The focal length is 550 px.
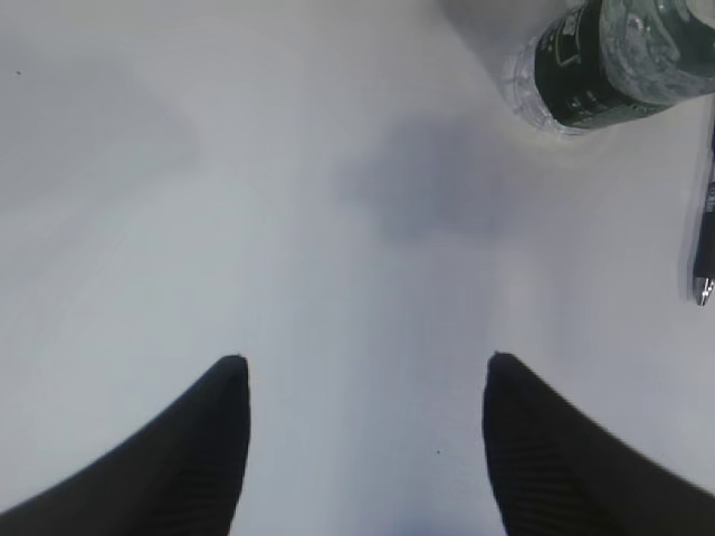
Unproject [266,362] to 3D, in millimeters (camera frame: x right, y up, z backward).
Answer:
(-45, -56, -271)

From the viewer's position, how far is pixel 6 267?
24.9 centimetres

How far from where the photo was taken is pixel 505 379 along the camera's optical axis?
0.10m

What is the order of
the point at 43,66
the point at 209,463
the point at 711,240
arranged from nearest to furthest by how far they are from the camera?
the point at 209,463
the point at 43,66
the point at 711,240

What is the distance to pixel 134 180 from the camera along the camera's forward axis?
0.26 metres

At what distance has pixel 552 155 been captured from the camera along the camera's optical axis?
0.966 feet

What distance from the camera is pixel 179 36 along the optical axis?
258 mm

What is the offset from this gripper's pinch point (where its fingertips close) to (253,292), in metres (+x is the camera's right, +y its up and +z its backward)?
(-0.053, 0.011, -0.148)

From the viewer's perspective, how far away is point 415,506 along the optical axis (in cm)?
28.9

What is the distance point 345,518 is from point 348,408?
0.186 feet

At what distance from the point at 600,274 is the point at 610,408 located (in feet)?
0.24

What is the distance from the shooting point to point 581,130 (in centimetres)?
27.1

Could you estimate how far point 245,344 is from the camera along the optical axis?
0.27 m

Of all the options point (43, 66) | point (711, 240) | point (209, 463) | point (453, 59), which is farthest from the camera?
point (711, 240)

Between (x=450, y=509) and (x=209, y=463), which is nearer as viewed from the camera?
(x=209, y=463)

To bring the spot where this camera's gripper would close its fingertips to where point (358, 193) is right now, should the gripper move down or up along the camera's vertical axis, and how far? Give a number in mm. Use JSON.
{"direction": "up", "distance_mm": 60}

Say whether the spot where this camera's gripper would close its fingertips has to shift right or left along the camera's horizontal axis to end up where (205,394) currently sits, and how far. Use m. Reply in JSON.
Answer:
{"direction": "left", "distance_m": 0.029}

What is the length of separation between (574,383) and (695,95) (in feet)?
0.53

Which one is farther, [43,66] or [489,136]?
[489,136]

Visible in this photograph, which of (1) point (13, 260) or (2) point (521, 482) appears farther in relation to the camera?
(1) point (13, 260)

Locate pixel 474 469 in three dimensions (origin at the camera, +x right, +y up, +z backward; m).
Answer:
(0.062, -0.117, -0.294)

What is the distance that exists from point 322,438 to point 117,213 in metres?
0.15

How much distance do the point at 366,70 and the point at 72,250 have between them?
16.4 centimetres

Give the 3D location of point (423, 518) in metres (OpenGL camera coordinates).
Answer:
(0.035, -0.141, -0.290)

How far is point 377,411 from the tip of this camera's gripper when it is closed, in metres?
0.17

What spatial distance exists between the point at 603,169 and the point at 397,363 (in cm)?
15.4

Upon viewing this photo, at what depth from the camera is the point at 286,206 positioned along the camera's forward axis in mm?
270
